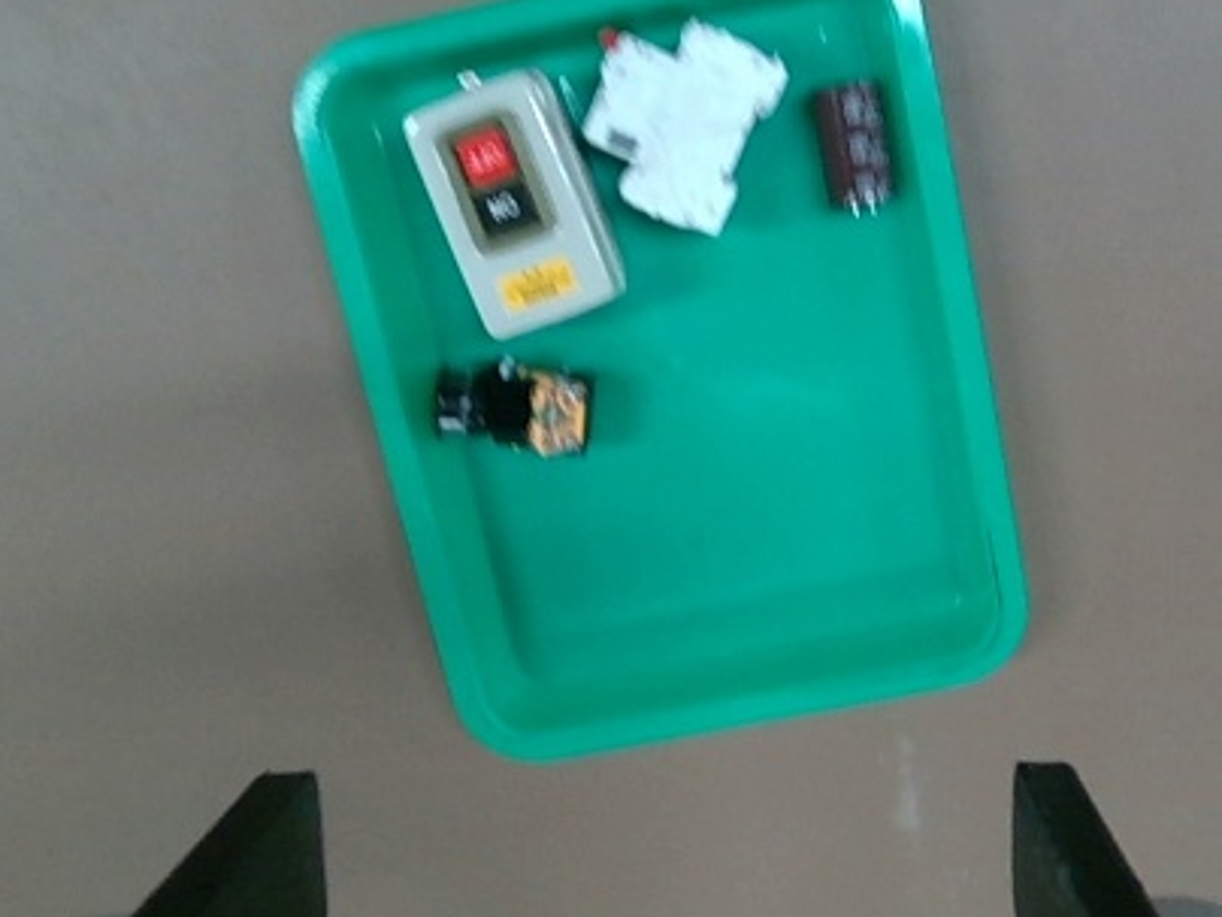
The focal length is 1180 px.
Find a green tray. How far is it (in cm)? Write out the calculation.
Pixel: (679, 640)
Opposite edges: (374, 415), (975, 290)
Apparent size = √((975 − 374)² + (415 − 290)²) = 614 px
Actual size ≈ 26.1 cm
Depth = focal length × actual size / apparent size = 1180 × 26.1 / 614 = 50.2 cm
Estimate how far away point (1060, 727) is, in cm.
56.2
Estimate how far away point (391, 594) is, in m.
0.551
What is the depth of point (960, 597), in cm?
54.4
